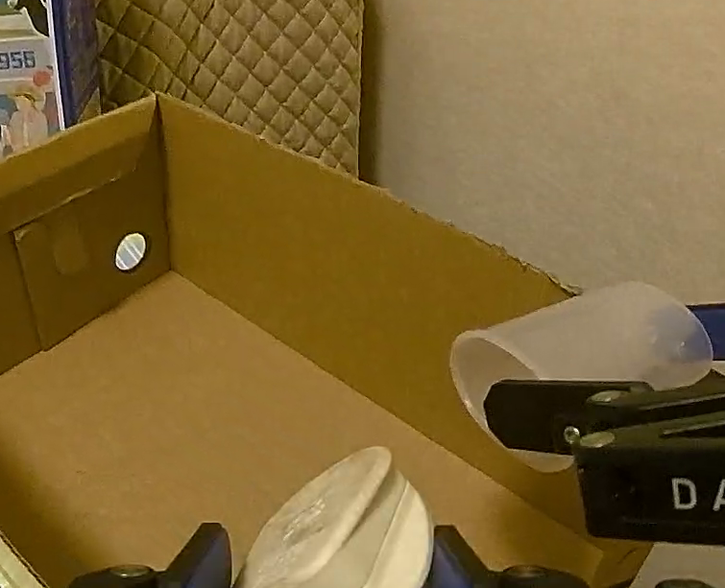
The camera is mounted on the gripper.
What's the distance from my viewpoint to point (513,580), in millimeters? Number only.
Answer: 102
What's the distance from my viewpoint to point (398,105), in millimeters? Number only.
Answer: 937
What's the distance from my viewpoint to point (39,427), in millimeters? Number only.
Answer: 357
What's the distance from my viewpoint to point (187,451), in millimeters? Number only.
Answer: 360
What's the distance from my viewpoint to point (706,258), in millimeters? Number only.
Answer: 694
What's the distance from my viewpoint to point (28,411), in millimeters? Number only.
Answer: 365
